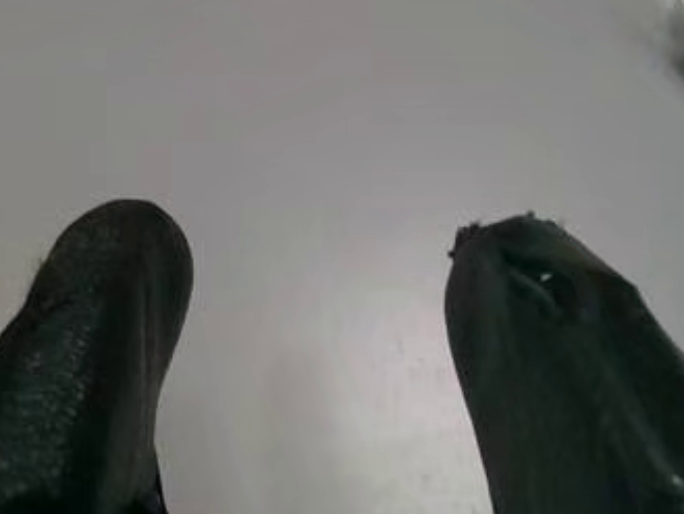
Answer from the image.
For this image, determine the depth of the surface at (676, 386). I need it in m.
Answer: 0.070 m
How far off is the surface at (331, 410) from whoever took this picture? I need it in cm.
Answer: 17.9 cm
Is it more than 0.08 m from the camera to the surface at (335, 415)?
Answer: Yes
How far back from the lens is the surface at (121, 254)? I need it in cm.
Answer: 8.5 cm
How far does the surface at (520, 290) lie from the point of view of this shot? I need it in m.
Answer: 0.085 m
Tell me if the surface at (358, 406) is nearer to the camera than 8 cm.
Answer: No
